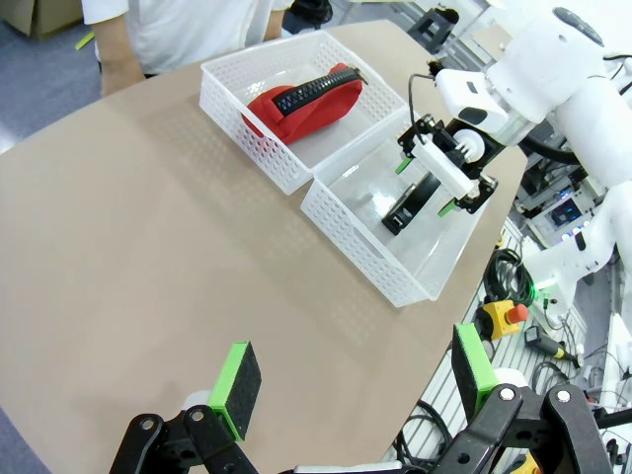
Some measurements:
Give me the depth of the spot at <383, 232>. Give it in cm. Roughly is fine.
52
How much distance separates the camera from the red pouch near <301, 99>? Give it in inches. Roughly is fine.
17
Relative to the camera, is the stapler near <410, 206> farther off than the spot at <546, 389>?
no
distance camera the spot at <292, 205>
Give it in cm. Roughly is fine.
48
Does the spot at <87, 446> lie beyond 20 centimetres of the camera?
yes
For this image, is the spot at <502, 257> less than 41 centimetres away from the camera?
no
